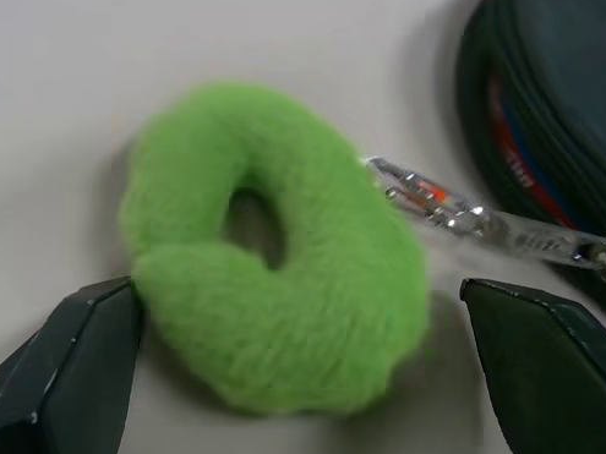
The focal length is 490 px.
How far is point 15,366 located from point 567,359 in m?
0.076

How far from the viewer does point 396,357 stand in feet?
0.277

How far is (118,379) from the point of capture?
0.075 meters

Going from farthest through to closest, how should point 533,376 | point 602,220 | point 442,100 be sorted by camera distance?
point 442,100, point 602,220, point 533,376

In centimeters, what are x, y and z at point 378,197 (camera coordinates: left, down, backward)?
(-1.5, -0.6, -9.8)

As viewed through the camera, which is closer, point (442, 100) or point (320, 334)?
point (320, 334)

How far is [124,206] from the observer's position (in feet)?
0.305

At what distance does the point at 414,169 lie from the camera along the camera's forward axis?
0.127 m

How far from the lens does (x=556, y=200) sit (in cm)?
11.3

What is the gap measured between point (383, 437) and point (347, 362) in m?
0.023

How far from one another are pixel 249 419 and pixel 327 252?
0.035 meters

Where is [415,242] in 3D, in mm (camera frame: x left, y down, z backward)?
(-22, 3, -97)

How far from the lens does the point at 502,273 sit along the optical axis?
11.7 cm

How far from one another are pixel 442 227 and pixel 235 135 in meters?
0.054

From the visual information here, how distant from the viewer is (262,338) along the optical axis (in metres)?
0.078

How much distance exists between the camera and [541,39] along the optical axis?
124mm

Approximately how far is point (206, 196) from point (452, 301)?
0.195ft

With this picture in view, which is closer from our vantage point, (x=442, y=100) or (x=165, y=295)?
(x=165, y=295)

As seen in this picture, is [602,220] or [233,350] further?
[602,220]

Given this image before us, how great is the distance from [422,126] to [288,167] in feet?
0.178

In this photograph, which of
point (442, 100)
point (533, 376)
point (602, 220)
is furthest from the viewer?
point (442, 100)

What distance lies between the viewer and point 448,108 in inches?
5.50

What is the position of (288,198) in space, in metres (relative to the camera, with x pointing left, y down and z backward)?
(0.003, -0.005, -0.094)
